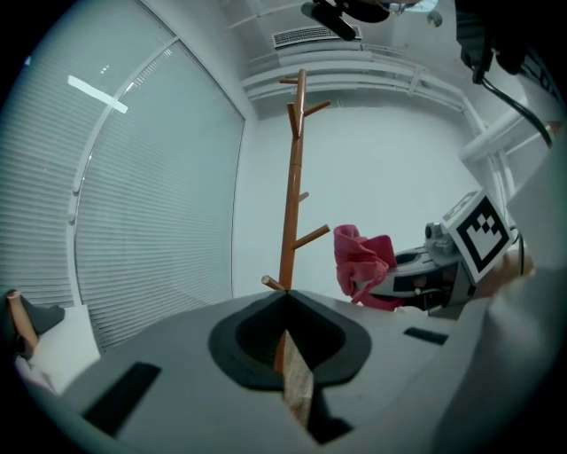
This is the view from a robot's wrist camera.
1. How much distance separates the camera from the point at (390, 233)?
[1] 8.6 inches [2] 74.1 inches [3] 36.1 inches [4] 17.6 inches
3
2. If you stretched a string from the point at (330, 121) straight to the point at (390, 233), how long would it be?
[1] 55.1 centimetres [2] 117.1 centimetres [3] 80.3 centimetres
2
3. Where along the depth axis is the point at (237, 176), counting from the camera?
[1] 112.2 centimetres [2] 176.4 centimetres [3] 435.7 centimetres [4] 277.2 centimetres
1
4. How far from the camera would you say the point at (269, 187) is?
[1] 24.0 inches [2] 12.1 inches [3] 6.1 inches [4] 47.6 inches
4
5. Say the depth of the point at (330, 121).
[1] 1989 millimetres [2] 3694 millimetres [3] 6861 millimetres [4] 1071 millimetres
4
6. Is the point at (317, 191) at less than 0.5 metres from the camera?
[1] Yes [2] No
2
